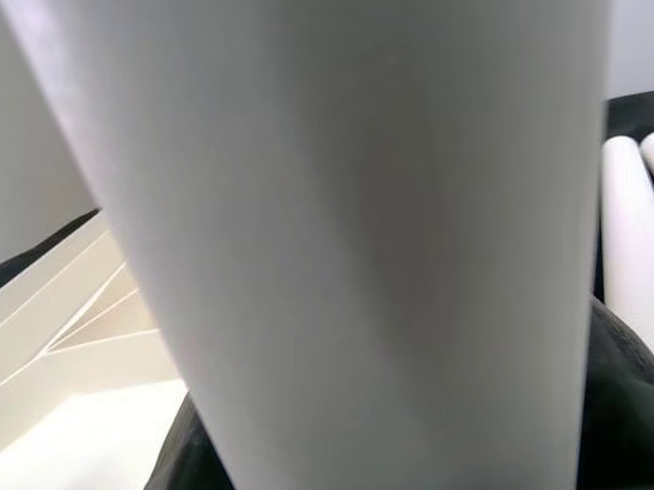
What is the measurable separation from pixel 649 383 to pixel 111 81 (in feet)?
0.254

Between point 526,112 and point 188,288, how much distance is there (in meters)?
0.045

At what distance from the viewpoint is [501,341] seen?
0.196ft

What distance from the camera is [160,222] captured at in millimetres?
59

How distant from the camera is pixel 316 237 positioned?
5.6 cm

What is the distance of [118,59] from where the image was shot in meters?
0.050

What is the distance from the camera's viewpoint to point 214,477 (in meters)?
0.068

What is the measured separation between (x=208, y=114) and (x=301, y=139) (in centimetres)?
1.0

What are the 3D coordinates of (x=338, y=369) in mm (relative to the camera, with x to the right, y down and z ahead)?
(2, 16, 62)

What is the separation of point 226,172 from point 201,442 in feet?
0.132

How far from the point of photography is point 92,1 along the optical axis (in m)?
0.048

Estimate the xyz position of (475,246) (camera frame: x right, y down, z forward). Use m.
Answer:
(0.017, 0.000, 0.056)

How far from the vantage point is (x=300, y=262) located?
57 millimetres

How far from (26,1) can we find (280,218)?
33 mm

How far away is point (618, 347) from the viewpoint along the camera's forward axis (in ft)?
0.225

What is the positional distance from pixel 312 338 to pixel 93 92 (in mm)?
37

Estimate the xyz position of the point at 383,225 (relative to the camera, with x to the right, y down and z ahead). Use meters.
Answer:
(0.006, -0.002, 0.055)

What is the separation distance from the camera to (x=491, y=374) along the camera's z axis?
0.201 feet
